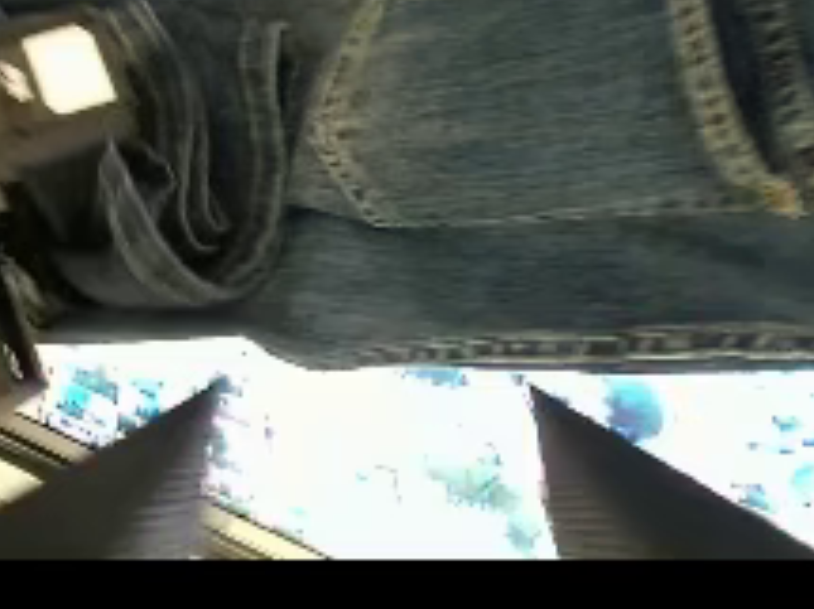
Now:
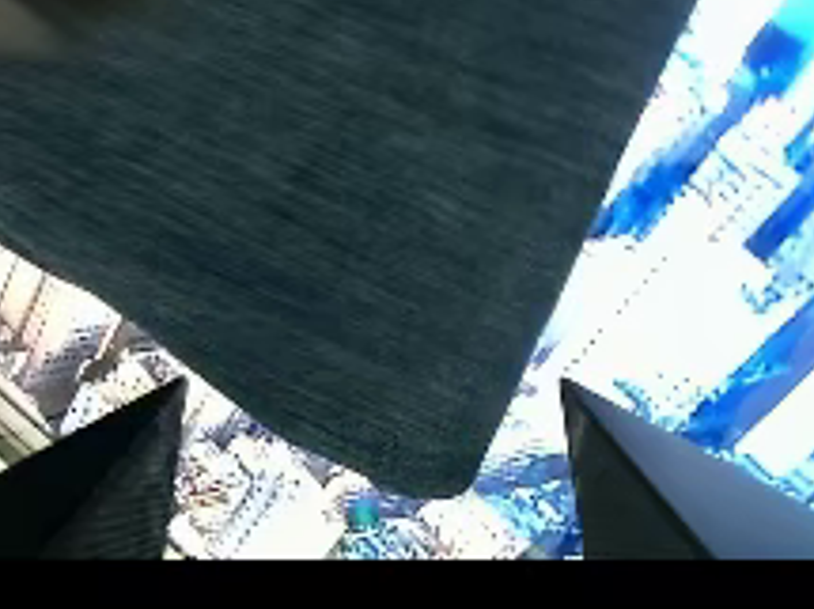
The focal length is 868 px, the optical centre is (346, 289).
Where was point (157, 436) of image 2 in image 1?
on the gripper
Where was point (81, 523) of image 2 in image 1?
on the gripper
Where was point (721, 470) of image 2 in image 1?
on the gripper
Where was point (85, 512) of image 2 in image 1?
on the gripper
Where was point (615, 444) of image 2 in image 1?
on the gripper
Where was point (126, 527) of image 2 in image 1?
on the gripper
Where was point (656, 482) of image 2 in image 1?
on the gripper
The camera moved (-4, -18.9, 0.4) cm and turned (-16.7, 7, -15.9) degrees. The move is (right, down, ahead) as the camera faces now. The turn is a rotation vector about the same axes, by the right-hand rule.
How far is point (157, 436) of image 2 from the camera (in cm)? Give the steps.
Same point in image 1: it moves with the camera, so can't triangulate
Estimated depth ≈ 14.5 cm
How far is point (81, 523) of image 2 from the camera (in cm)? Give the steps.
Same point in image 1: it moves with the camera, so can't triangulate
Estimated depth ≈ 11.9 cm
